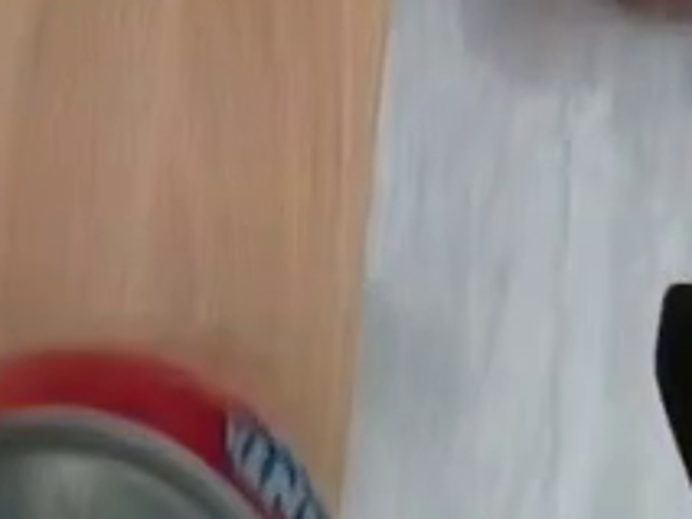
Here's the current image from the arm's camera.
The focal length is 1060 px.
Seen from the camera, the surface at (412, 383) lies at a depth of 274 millimeters.
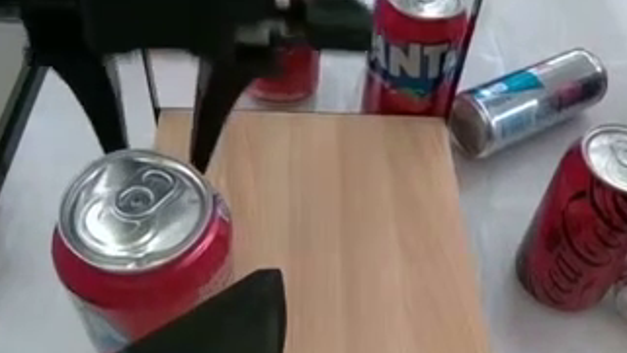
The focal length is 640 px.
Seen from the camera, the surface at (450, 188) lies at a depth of 411 millimeters.
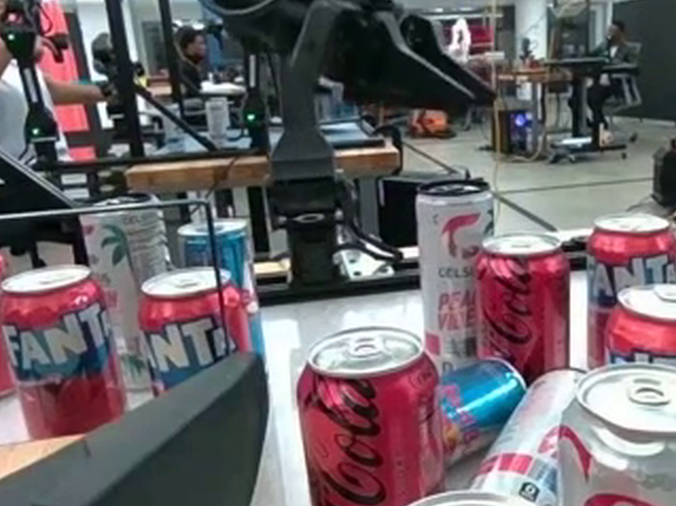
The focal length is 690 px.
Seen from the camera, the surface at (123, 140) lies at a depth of 2264 millimeters.
